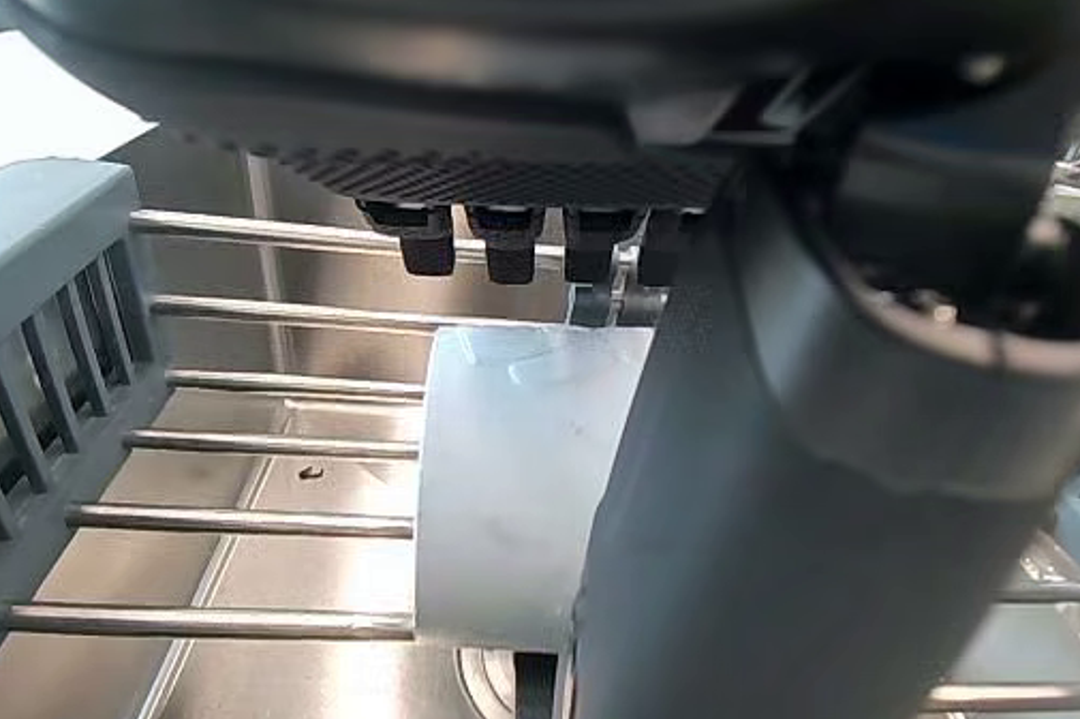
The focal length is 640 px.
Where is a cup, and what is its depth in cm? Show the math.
Pixel: (501, 488)
Edges: (497, 647), (543, 323)
Apparent size = sqrt((543 - 497)**2 + (647 - 323)**2) = 327 px
Physical size ~ 6.4 cm
Depth = focal length * physical size / apparent size = 640 * 6.4 / 327 = 12.5 cm
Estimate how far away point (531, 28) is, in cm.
4.3
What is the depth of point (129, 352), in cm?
21.1
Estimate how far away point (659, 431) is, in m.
0.06
